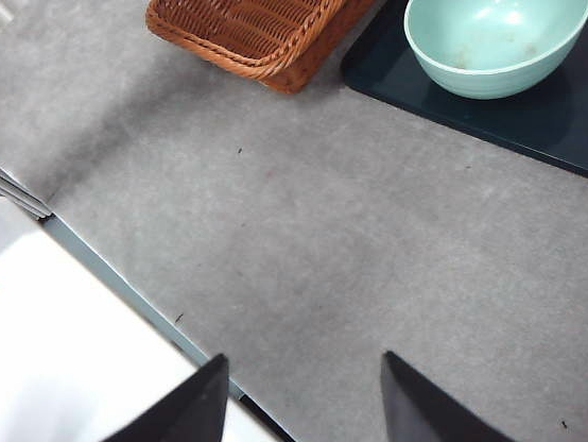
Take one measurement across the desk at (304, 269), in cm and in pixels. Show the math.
Actual size ≈ 25.5 cm
Opposite edges: (248, 395), (380, 103)
Size in pixels = √((380 - 248)² + (395 - 103)²) = 320 px
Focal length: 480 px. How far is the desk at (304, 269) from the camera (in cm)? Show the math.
Depth = focal length × actual size / size in pixels = 480 × 25.5 / 320 = 38.2 cm
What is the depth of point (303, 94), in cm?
43.4
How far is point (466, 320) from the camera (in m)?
0.31
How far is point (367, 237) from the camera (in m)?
0.35
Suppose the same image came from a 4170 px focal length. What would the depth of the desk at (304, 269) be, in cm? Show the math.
Depth = focal length × actual size / size in pixels = 4170 × 25.5 / 320 = 332.3 cm
